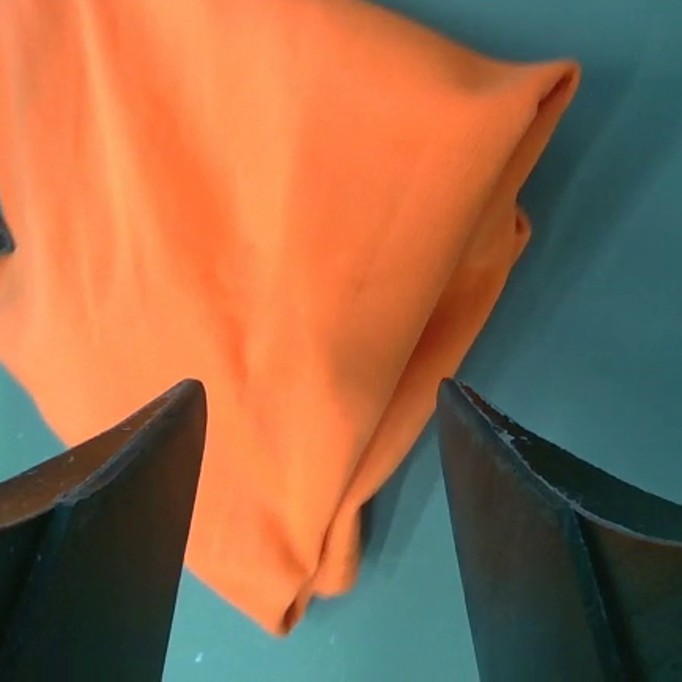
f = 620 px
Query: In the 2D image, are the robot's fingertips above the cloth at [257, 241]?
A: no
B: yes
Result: A
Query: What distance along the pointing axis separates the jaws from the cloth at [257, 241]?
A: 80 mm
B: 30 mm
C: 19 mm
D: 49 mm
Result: D
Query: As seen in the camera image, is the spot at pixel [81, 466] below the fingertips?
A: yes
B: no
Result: A
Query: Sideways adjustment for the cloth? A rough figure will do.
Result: Left 19 mm
